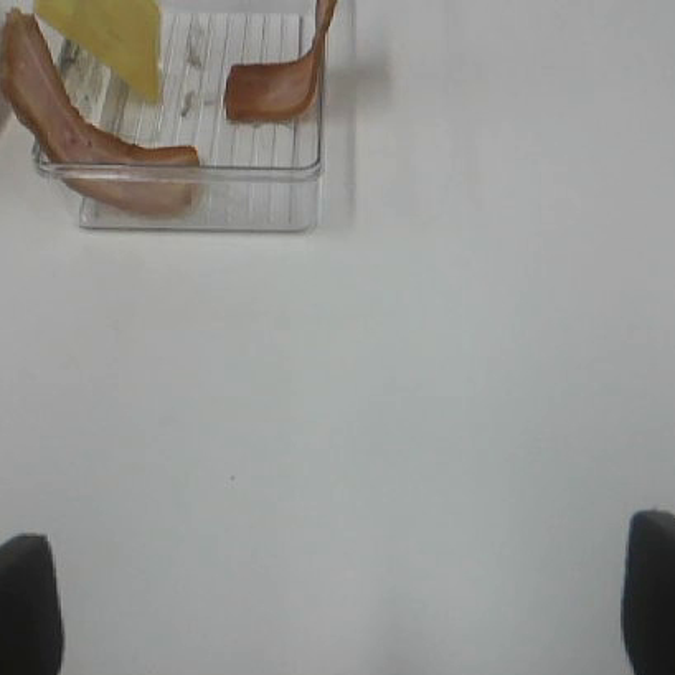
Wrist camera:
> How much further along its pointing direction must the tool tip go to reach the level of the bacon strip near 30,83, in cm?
28.5 cm
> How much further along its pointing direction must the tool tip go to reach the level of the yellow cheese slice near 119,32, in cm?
37.9 cm
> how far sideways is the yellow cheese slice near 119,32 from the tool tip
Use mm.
104 mm left
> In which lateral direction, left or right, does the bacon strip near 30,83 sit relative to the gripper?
left
